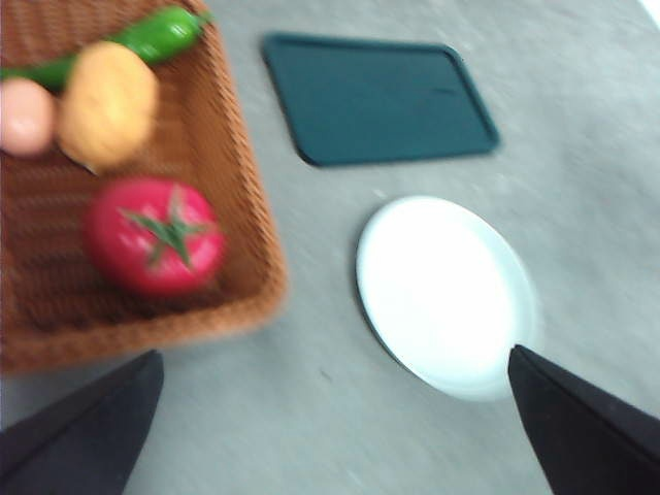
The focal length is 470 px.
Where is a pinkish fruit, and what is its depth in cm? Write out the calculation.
Pixel: (22, 114)
Edge pixels: (27, 80), (27, 155)
Size in pixels = 155 - 80 = 75 px
Physical size ~ 5.1 cm
Distance from the camera = focal length * physical size / size in pixels = 470 * 5.1 / 75 = 32.0 cm
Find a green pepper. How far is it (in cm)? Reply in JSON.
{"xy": [156, 33], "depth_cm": 37.3}
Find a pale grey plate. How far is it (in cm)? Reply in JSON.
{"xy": [446, 293], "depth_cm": 44.2}
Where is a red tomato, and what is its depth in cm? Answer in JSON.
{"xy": [156, 235], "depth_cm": 28.4}
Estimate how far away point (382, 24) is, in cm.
59.1
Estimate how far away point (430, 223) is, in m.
0.47
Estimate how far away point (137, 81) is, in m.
0.33
